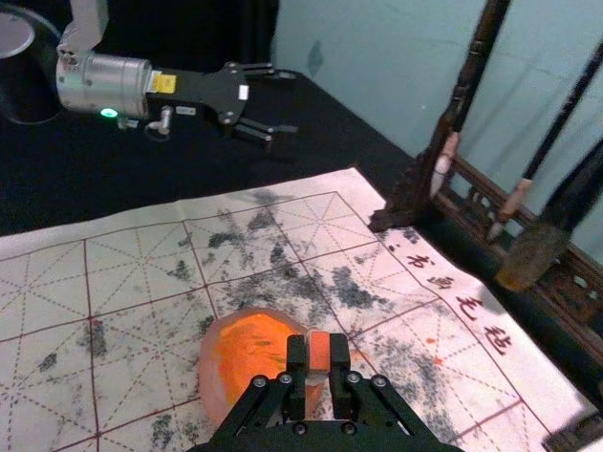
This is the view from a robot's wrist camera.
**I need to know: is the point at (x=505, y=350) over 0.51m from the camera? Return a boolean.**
False

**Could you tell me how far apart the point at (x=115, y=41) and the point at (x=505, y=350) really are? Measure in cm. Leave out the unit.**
91.9

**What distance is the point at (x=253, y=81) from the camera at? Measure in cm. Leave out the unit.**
39.9

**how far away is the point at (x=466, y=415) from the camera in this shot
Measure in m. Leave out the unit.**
0.275

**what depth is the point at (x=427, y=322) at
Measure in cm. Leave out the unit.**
32.9

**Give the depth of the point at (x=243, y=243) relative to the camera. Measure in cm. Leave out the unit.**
40.0

